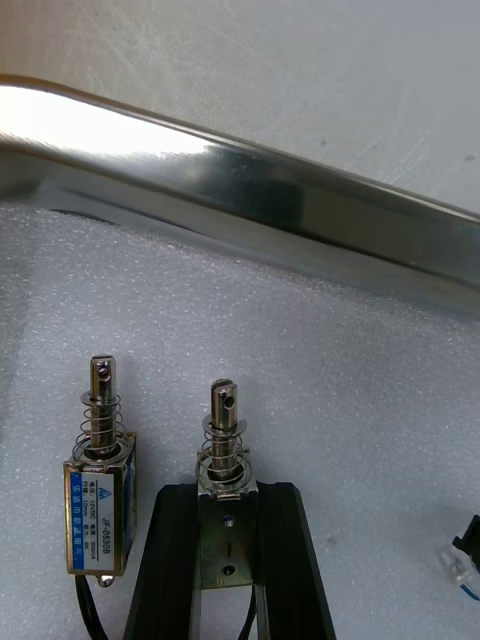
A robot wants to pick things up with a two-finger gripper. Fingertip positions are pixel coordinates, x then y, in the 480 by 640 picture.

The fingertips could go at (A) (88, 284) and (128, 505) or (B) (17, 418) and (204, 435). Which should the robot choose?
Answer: B

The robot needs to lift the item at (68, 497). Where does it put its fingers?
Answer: [[41, 445], [178, 448]]

